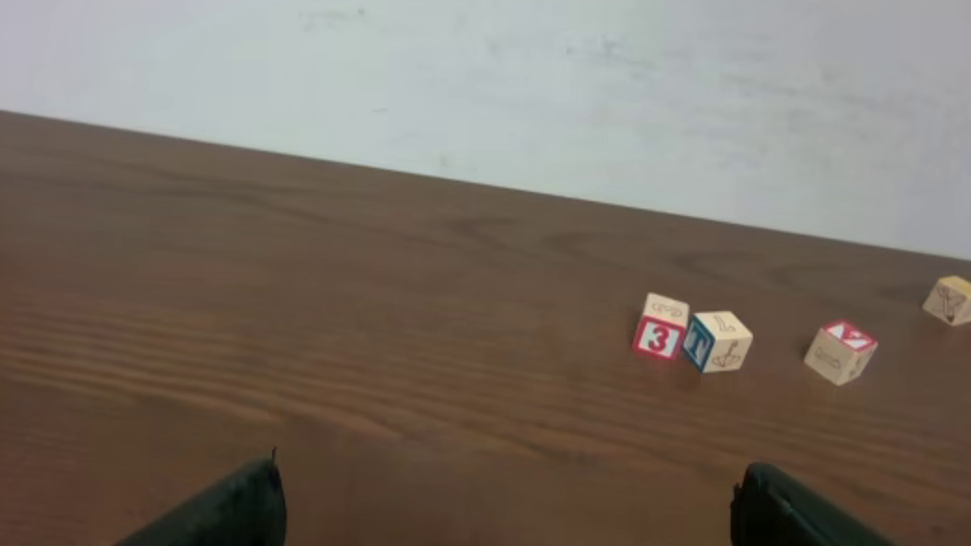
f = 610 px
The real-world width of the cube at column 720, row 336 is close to 4 cm.
